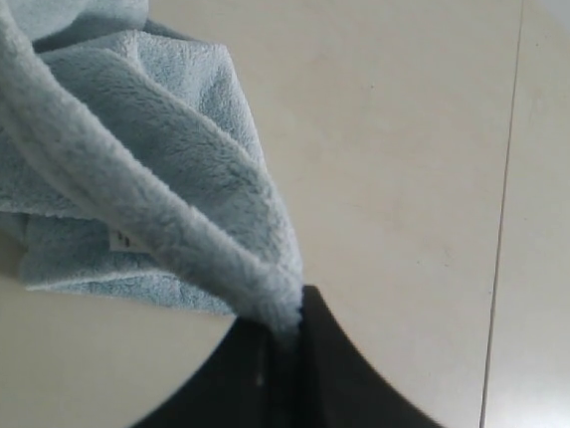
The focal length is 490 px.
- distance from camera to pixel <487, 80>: 51.7 centimetres
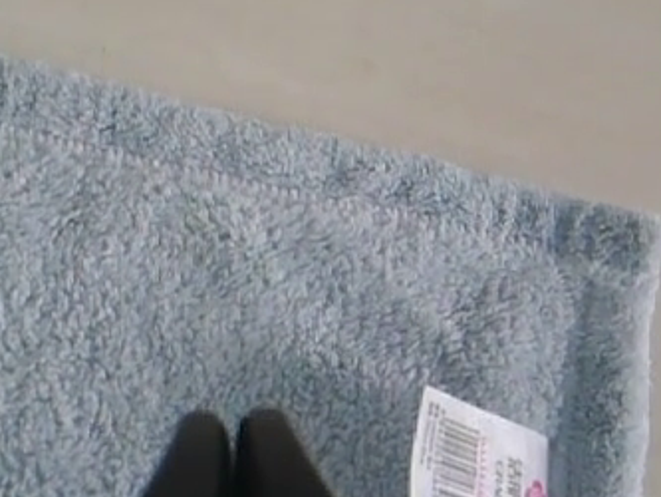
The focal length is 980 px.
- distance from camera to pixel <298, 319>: 23.6 centimetres
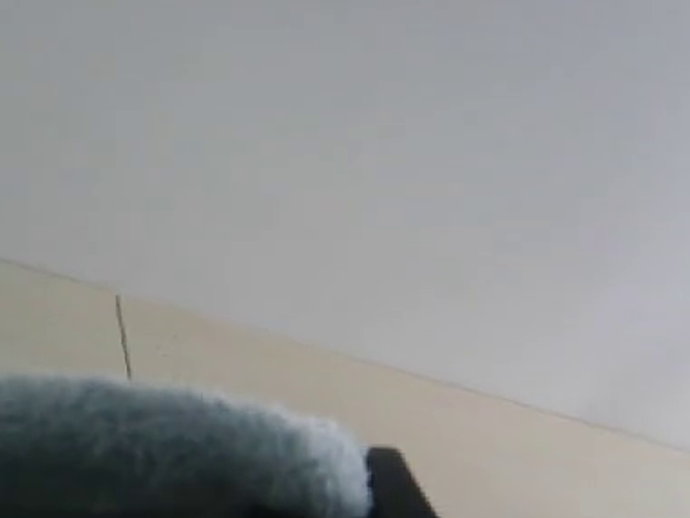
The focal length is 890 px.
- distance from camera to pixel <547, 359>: 111.7 centimetres
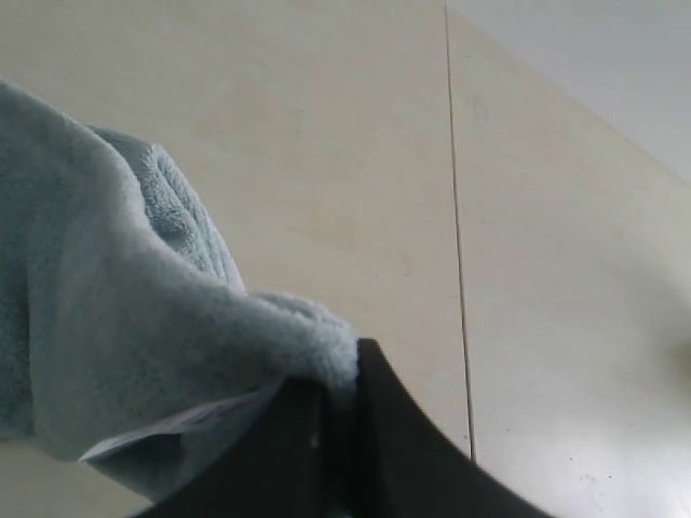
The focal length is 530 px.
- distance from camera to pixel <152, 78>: 37.3 centimetres
